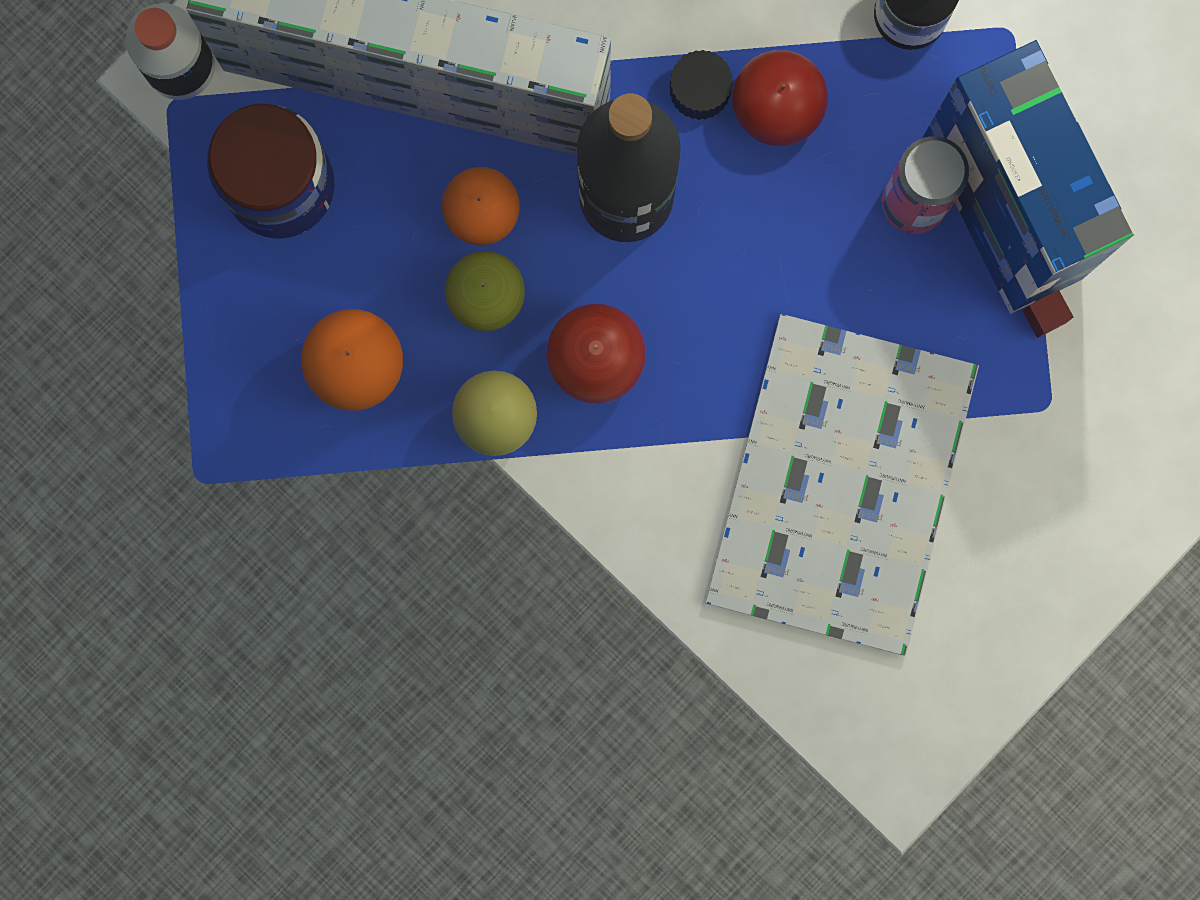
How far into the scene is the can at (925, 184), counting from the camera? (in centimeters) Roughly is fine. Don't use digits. two hundred one centimetres
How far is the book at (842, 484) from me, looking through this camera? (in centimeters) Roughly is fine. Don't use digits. two hundred eleven centimetres
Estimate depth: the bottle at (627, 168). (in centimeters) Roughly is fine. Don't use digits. one hundred ninety-two centimetres
